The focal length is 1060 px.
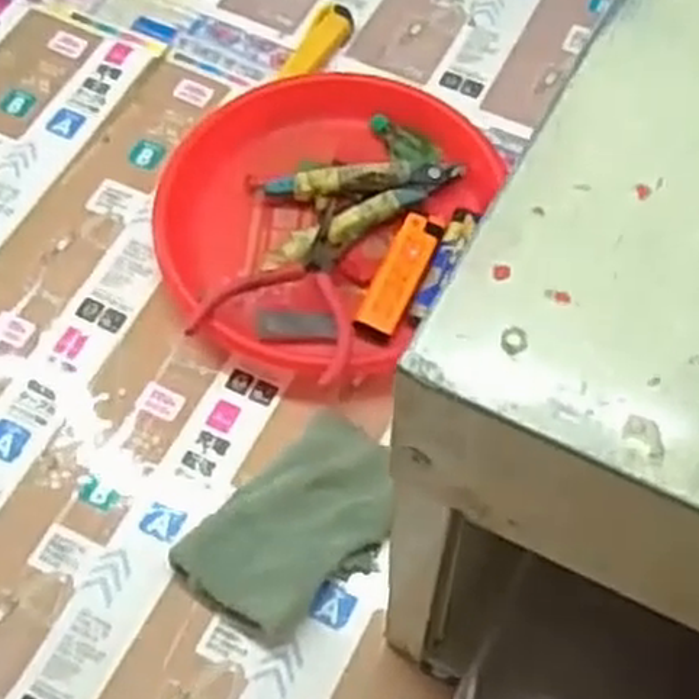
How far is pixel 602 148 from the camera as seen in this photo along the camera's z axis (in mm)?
293

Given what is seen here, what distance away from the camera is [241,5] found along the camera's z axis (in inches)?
27.53

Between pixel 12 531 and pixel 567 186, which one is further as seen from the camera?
pixel 12 531

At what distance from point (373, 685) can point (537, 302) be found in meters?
0.284

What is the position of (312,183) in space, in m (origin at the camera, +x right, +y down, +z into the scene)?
(-0.021, -0.096, 0.610)

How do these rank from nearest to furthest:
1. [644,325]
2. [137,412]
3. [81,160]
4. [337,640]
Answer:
[644,325]
[337,640]
[137,412]
[81,160]

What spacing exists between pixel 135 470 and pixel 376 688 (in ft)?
0.542

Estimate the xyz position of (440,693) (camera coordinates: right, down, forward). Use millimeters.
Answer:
(43, 160, 494)

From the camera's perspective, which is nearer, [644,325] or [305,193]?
[644,325]

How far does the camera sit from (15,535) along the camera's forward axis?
0.534 m

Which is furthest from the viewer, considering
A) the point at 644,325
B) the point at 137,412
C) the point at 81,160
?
the point at 81,160

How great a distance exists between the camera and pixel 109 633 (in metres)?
0.509

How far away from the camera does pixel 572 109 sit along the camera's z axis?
299mm

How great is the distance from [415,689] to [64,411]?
0.232 m

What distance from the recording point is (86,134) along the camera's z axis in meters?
0.651

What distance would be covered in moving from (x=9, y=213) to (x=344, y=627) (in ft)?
1.025

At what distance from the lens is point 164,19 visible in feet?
2.287

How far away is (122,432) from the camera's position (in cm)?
56.1

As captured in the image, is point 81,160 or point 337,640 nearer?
point 337,640

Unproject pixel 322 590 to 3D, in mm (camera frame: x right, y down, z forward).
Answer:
(-13, 116, 513)

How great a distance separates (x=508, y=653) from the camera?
0.473m

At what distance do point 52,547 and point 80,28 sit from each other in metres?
0.347

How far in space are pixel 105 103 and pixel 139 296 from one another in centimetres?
14.6
